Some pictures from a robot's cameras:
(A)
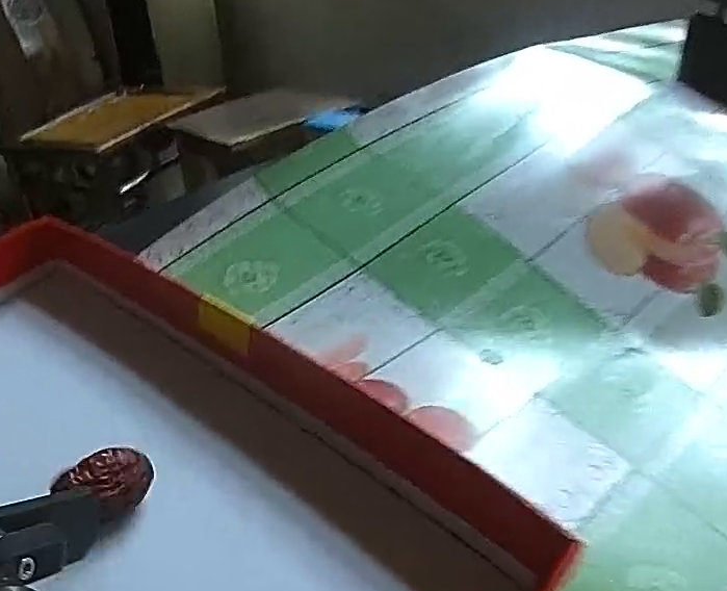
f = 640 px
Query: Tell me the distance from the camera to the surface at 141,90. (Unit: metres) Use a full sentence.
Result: Along the camera's viewing axis, the surface at 141,90 is 1.637 m out.
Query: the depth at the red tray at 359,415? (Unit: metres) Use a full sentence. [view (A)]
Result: The red tray at 359,415 lies at roughly 0.190 m from the camera.
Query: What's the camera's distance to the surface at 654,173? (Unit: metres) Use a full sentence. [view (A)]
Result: The surface at 654,173 is at a depth of 0.329 m.
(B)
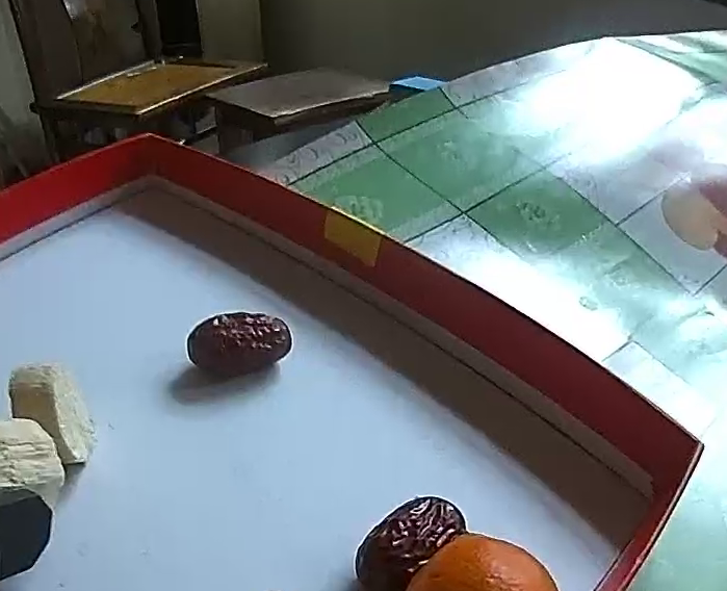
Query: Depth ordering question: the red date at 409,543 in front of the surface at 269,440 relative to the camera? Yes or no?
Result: Yes
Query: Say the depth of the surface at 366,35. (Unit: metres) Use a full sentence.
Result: From the viewpoint of this photo, the surface at 366,35 is 1.740 m away.
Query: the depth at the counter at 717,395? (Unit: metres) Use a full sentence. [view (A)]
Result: The counter at 717,395 lies at roughly 0.237 m from the camera.
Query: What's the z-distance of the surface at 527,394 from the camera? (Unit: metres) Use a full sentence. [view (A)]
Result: Seen from the camera, the surface at 527,394 lies at a depth of 0.233 m.
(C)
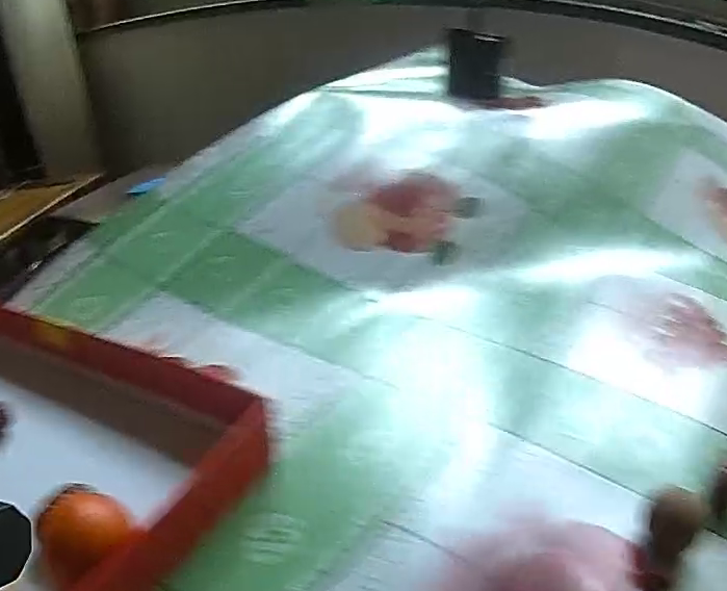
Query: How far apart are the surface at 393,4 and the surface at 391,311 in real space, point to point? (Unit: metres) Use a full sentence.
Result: The distance from the surface at 393,4 to the surface at 391,311 is 1.282 m.
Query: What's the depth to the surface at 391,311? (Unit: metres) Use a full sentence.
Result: The surface at 391,311 lies at roughly 0.345 m from the camera.
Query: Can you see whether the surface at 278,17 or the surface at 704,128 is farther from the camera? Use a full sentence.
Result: Ranking the surface at 278,17 and the surface at 704,128 by depth, the farther comes out as the surface at 278,17.
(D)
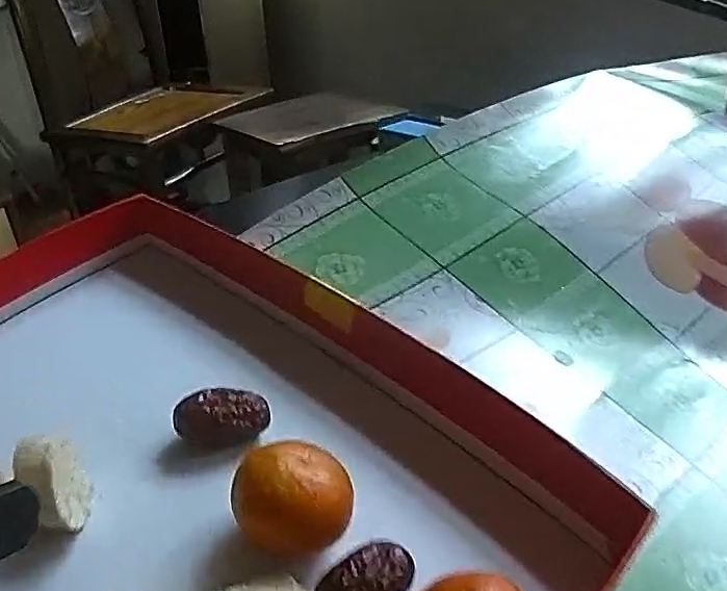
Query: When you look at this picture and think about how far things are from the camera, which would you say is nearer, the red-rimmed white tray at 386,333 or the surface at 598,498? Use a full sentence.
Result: Comparing how far the red-rimmed white tray at 386,333 and the surface at 598,498 are from the camera, the nearer is the surface at 598,498.
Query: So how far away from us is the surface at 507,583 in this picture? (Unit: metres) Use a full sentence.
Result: Seen from the camera, the surface at 507,583 lies at a depth of 0.136 m.
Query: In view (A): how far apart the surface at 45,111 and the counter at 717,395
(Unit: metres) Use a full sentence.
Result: The segment joining the surface at 45,111 and the counter at 717,395 has a length of 1.685 m.
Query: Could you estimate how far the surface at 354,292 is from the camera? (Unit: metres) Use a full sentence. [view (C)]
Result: The image puts the surface at 354,292 at a depth of 0.362 m.
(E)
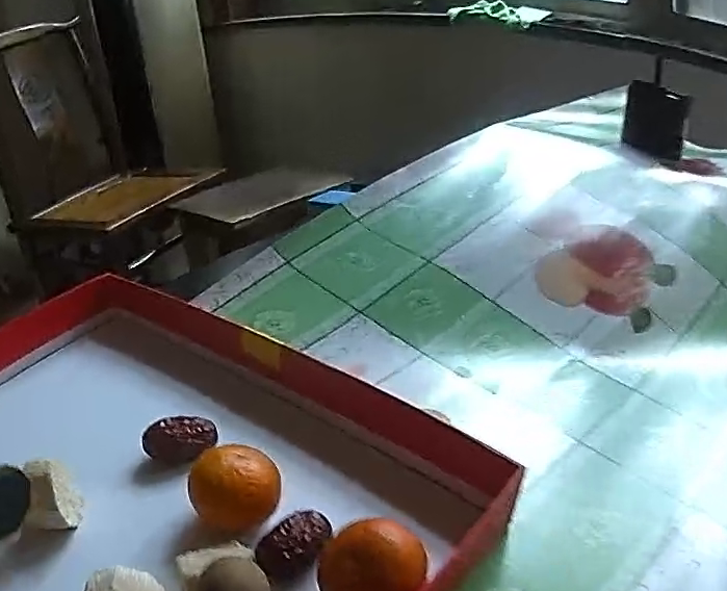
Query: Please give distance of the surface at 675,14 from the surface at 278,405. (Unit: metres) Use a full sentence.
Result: The distance from the surface at 675,14 to the surface at 278,405 is 1.437 m.
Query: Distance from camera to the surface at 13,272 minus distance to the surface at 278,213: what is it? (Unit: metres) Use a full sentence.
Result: The extra depth of the surface at 13,272 over the surface at 278,213 is 0.437 m.
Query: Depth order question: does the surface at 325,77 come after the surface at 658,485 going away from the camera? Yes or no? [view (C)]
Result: Yes
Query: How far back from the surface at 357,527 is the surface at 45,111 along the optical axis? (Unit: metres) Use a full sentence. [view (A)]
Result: With the surface at 357,527 set to zero depth, the surface at 45,111 sits at 1.339 m.
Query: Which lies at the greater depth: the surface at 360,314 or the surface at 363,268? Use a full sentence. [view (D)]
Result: Between the surface at 360,314 and the surface at 363,268, the more distant from the lens is the surface at 363,268.
